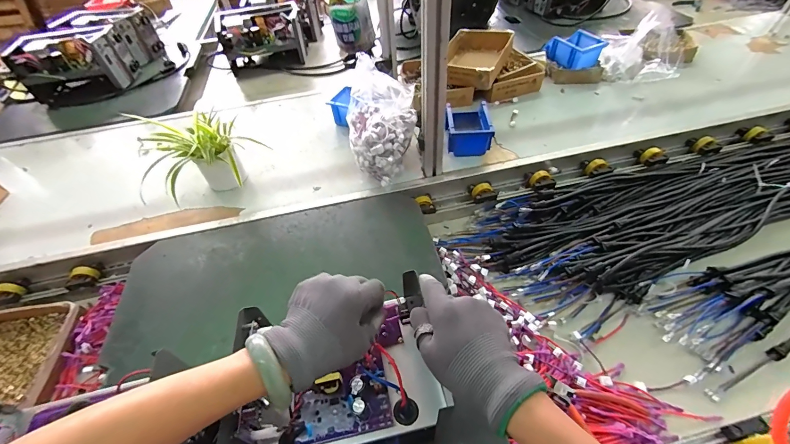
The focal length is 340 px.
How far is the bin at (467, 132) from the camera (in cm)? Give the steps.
Opposite edges: (482, 100), (482, 155)
Actual span: about 13.6 cm
Span in pixels = 155 - 100 = 55 px
Distance = focal length * actual span / span in pixels = 340 * 13.6 / 55 = 84.1 cm
